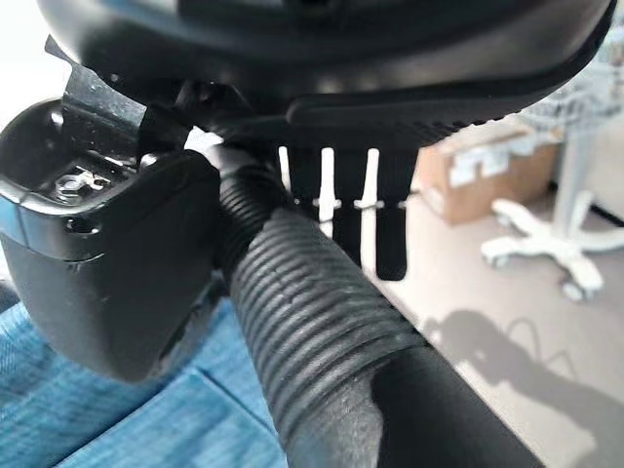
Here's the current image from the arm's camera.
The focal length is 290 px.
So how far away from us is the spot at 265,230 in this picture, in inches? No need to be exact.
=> About 3 in
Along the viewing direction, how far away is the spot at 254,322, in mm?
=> About 62 mm
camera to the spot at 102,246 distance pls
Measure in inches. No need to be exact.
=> About 2 in
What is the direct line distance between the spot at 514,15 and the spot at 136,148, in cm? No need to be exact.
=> About 7 cm
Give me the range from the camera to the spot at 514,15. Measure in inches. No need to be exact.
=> About 2 in
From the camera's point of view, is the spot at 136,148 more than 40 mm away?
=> Yes
